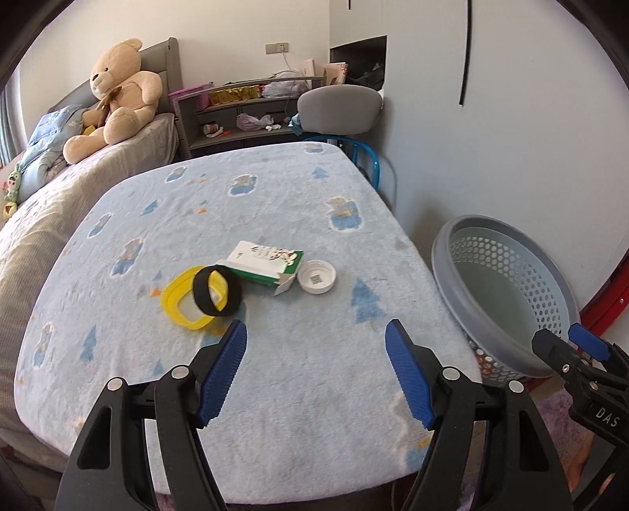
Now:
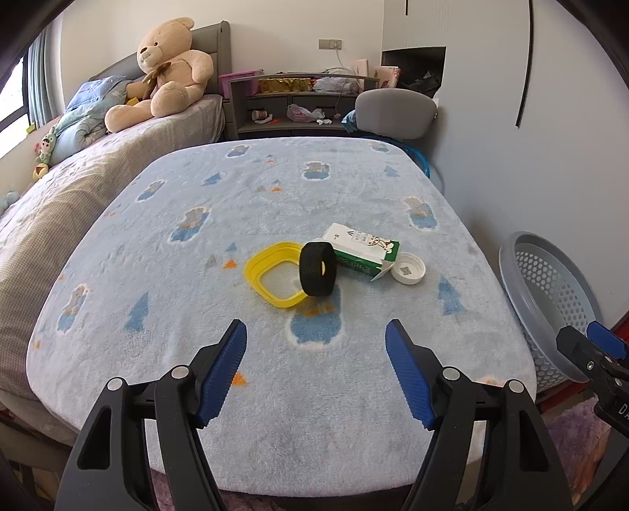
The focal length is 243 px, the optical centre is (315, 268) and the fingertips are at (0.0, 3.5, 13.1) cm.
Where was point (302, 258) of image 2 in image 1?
[195, 284]
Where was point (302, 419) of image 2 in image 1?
[210, 432]
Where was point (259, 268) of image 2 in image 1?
[176, 294]
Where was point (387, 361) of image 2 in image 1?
[289, 376]
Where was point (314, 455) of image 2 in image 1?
[222, 465]
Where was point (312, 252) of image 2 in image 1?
[202, 277]
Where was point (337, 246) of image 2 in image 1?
[236, 265]
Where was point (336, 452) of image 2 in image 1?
[241, 463]
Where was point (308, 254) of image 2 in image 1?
[199, 280]
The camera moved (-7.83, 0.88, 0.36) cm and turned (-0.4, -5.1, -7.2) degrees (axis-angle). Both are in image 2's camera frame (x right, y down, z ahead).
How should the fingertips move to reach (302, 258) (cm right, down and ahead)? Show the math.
Match in image 1: (195, 284)
Lens distortion: too large to triangulate
Estimated depth ≈ 19.7 cm
Right of the camera = (x - centre x) × depth / focal length = (302 - 315) × 19.7 / 243 = -1.1 cm
Down from the camera = (y - centre y) × depth / focal length = (258 - 268) × 19.7 / 243 = -0.8 cm
From the fingertips = (right, down, depth) - fingertips = (-1.1, -0.8, 19.7) - (0.0, 3.5, 13.1) = (-1.1, -4.3, 6.6) cm
Would the fingertips close on that exact spot? no
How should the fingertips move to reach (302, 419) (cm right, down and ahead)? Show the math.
Match in image 1: (210, 432)
Lens distortion: too large to triangulate
Estimated depth ≈ 15.6 cm
Right of the camera ≈ -1.0 cm
Down from the camera ≈ 11.3 cm
From the fingertips = (right, down, depth) - fingertips = (-1.0, 11.3, 15.6) - (0.0, 3.5, 13.1) = (-1.0, 7.8, 2.5) cm
Would the fingertips close on that exact spot? no
